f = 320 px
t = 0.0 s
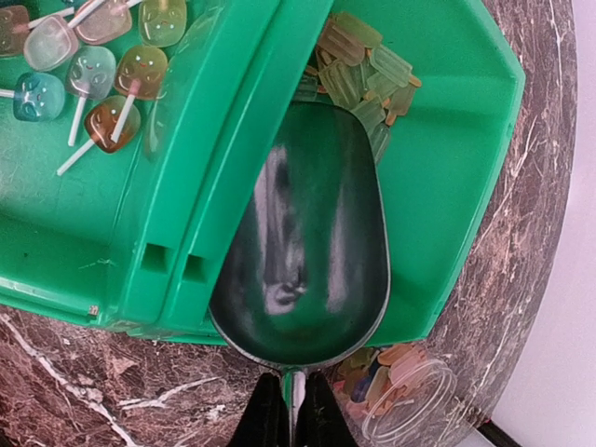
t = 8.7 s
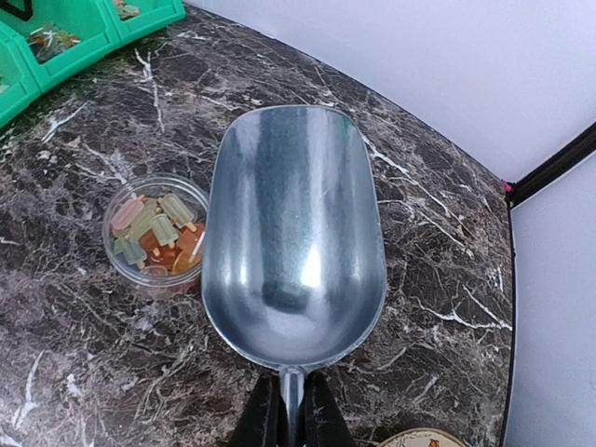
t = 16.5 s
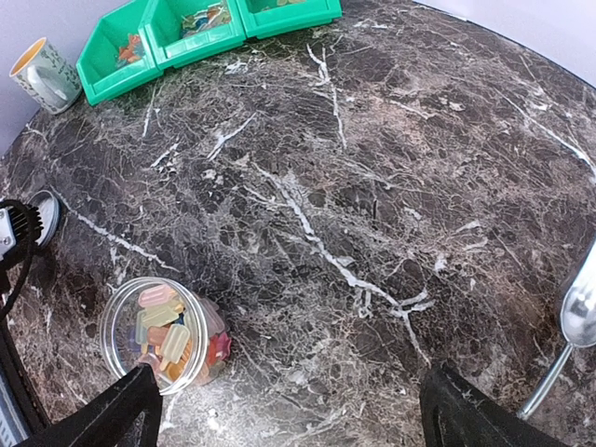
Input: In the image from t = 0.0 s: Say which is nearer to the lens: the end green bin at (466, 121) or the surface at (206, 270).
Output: The surface at (206, 270)
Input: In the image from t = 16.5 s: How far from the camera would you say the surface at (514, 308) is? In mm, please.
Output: About 198 millimetres
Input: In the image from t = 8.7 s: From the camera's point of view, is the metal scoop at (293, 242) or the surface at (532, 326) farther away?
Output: The surface at (532, 326)
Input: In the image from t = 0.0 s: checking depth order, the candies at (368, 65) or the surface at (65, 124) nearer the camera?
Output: The surface at (65, 124)
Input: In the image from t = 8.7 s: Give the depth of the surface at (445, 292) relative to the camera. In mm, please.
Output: About 343 millimetres
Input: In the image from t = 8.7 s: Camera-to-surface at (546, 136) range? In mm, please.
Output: About 439 millimetres
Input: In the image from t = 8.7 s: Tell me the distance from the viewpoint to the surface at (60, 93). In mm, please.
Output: About 290 millimetres
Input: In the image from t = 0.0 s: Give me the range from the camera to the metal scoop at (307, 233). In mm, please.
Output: About 107 millimetres
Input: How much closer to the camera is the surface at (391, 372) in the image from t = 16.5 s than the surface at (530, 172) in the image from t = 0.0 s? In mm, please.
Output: 74 millimetres
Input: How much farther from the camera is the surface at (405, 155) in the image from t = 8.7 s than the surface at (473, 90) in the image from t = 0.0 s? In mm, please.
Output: 302 millimetres
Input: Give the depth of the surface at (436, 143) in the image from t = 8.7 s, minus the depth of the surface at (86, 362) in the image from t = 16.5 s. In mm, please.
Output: 226 millimetres
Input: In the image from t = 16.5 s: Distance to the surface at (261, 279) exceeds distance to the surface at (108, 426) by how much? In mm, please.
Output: About 190 millimetres
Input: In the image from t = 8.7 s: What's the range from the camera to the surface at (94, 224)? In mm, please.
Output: About 246 millimetres
